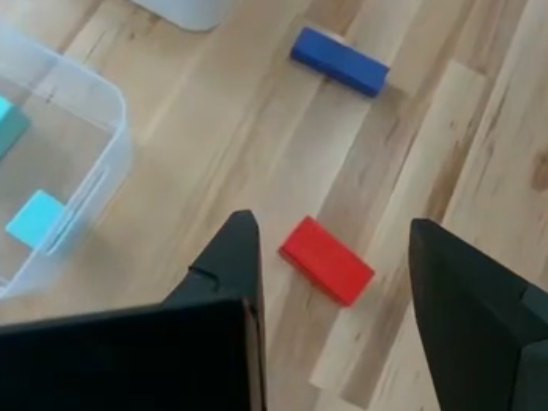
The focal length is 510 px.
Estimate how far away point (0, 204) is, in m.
0.335
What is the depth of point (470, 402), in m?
0.074
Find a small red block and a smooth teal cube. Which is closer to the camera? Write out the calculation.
Small red block: pixel (313, 251), depth: about 33.9 cm
Smooth teal cube: pixel (28, 228), depth: about 30.3 cm
Comparison: 30.3 < 33.9
Answer: smooth teal cube
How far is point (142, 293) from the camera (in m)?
0.336
